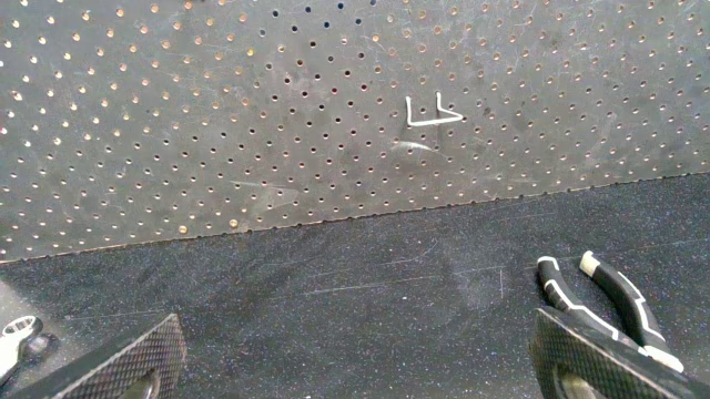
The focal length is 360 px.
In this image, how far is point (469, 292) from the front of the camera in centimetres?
28.0

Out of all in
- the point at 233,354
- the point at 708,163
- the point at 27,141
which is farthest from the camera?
the point at 708,163

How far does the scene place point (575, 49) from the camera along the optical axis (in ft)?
1.01

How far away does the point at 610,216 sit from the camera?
33.6 centimetres

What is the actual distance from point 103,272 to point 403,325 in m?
0.28

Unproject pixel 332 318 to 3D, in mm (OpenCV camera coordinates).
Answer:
(-11, 90, 272)

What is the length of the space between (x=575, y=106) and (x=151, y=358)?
0.38 metres

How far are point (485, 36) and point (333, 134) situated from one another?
0.15m

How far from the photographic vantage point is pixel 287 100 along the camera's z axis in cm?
31.3

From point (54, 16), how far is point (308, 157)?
0.22 m

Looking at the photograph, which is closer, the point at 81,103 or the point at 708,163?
the point at 81,103

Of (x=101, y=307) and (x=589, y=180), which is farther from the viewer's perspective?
(x=589, y=180)

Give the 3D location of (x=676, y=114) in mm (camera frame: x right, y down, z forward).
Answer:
(316, -82, 342)

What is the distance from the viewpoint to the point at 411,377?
0.749ft

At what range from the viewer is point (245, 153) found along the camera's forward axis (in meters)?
0.33

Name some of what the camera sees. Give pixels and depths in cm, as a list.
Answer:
- pliers (630, 297): 24.4 cm

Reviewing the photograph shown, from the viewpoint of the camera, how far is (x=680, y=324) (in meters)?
0.24

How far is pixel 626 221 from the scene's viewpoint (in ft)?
1.08
